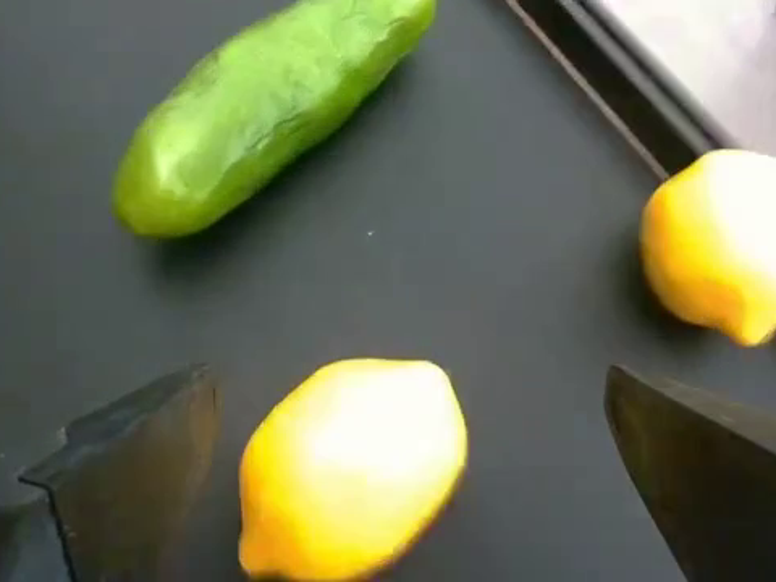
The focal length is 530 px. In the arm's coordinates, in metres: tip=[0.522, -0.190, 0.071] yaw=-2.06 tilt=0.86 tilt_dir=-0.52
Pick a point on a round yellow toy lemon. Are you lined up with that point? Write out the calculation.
Round yellow toy lemon: pixel (354, 459)
Spot straight below the gripper: (407, 417)
Gap right in the image ~ -0.013 m
Gap up in the image ~ -0.010 m
Image right, in the arm's axes = (cos(yaw), sin(yaw)) = (cos(-2.06), sin(-2.06)) = (-0.470, -0.883)
Image up, in the arm's axes = (-sin(yaw), cos(yaw)) = (0.883, -0.470)
Move = gap right * image right + gap up * image up = -0.013 * (-0.470, -0.883) + (-0.010) * (0.883, -0.470) = (-0.003, 0.016) m
Goal = tip + move = (0.522, -0.190) + (-0.003, 0.016) = (0.519, -0.174) m
Length of the move = sqrt((-0.003)**2 + 0.016**2) = 0.016 m
Lined up (within 0.02 m)? 0.016 < 0.02, so yes
